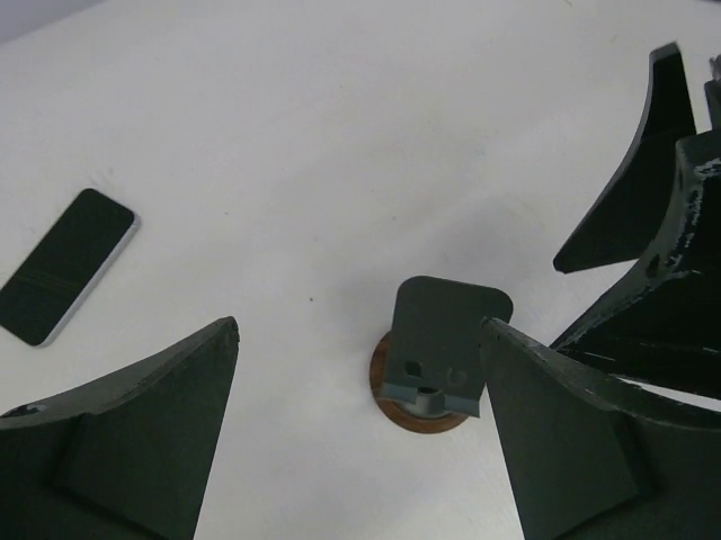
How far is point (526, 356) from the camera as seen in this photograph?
107 millimetres

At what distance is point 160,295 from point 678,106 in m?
0.392

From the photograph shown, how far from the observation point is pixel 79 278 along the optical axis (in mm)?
395

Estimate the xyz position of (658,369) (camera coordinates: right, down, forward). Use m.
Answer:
(0.119, 0.037, 0.176)

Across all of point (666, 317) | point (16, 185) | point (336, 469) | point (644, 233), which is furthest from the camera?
point (16, 185)

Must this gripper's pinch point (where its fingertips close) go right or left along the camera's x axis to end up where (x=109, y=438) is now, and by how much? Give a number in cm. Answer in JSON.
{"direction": "left", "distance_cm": 4.2}

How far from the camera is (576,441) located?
83 mm

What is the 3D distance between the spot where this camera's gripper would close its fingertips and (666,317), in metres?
0.112

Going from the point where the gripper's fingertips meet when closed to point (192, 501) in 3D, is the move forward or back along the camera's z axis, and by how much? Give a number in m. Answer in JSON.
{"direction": "back", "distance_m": 0.039}

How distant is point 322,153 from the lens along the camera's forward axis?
436mm

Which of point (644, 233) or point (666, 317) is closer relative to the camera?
point (666, 317)

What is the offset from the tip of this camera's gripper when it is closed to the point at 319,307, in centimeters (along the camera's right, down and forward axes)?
(-3.7, 1.0, 23.9)

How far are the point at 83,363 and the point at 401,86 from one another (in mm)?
402

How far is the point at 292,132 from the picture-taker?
44.5cm

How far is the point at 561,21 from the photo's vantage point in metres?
0.478

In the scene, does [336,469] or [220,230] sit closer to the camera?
[336,469]

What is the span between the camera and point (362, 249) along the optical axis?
0.404 m

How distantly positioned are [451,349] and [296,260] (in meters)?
0.181

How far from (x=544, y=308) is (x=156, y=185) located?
1.255 feet

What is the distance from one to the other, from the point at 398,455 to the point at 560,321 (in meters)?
0.178

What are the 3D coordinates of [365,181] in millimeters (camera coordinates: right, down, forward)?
(2, -92, 425)

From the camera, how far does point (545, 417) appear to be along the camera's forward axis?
96 millimetres

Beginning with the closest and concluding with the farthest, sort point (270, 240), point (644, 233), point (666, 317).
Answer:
point (666, 317) → point (644, 233) → point (270, 240)

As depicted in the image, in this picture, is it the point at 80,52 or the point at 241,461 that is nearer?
the point at 241,461

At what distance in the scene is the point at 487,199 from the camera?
16.37 inches

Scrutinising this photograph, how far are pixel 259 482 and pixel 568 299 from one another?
29.9cm

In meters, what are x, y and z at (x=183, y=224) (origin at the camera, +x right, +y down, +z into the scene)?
(-0.170, -0.050, 0.417)
